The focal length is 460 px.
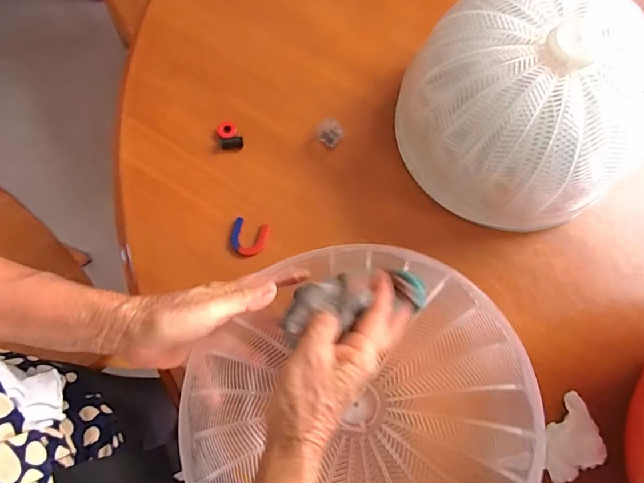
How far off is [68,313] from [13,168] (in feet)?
4.822

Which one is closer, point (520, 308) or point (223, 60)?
point (520, 308)

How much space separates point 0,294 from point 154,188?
0.703 ft

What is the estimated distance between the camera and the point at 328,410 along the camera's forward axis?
0.309 meters

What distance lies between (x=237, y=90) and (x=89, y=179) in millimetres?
1213

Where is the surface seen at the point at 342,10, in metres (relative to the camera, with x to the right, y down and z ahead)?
(0.025, -0.299, 0.590)

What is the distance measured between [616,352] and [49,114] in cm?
169.5

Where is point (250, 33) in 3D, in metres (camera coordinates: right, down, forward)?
(-0.088, -0.255, 0.559)

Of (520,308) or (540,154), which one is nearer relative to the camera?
(540,154)

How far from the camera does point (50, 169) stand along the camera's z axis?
1.513 meters

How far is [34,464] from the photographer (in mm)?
275

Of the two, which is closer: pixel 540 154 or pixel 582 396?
pixel 540 154

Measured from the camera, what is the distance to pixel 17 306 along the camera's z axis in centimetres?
30.4

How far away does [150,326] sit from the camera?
0.317 metres

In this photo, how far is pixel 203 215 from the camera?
0.489 metres

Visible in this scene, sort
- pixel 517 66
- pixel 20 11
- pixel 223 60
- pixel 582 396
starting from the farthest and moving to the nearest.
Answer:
pixel 20 11
pixel 223 60
pixel 582 396
pixel 517 66

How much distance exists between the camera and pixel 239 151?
0.517 m

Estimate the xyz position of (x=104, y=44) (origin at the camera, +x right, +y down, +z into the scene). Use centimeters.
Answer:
(-72.2, -65.3, 150.5)

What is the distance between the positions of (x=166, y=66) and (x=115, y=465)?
1.400ft

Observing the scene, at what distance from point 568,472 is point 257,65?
0.526 m

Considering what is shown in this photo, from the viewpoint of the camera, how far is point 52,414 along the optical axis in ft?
1.104

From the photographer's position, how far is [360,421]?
1.414ft

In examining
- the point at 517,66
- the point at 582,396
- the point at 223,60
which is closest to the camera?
the point at 517,66
